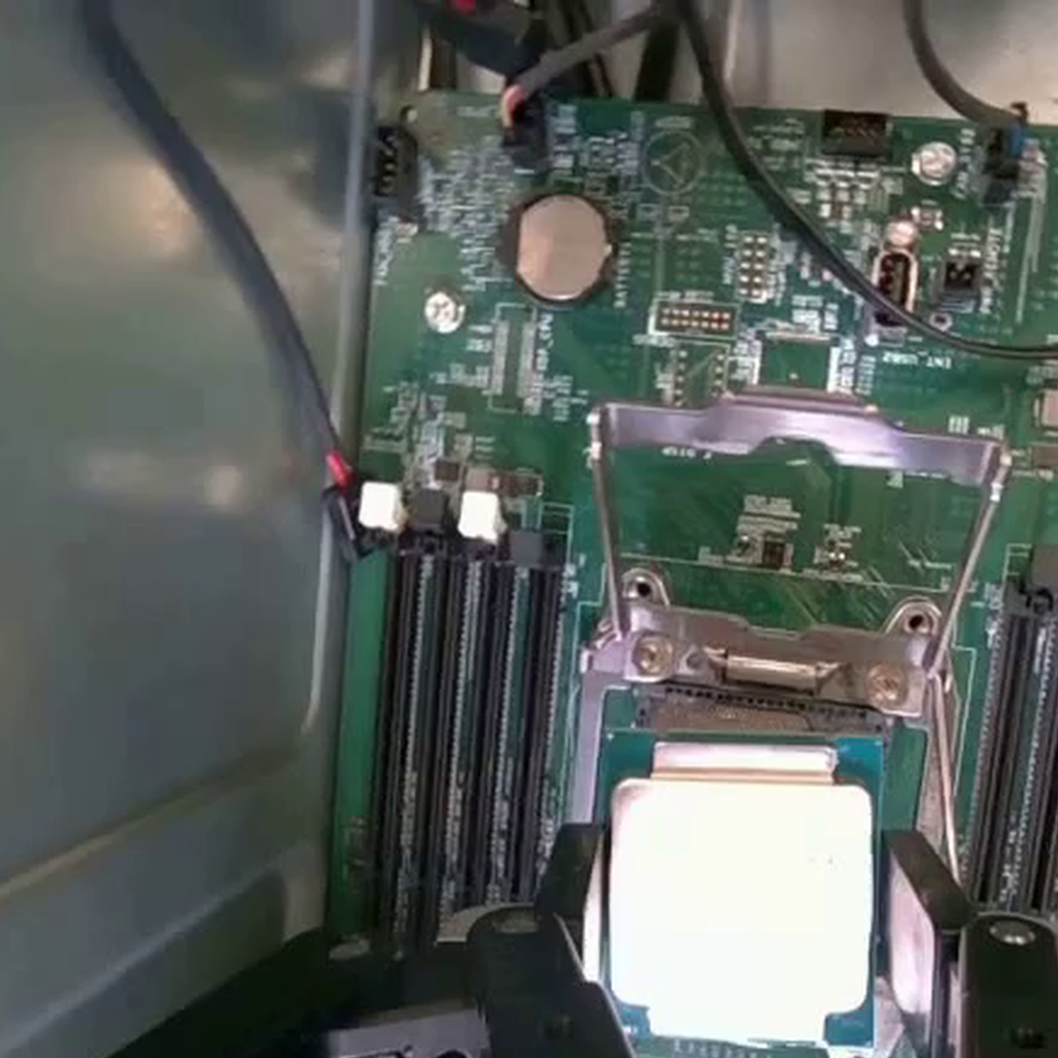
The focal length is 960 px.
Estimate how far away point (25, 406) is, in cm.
11.8
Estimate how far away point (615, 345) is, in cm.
19.5
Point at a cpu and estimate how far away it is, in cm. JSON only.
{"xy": [736, 901], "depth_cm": 14.1}
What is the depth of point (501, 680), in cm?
20.0
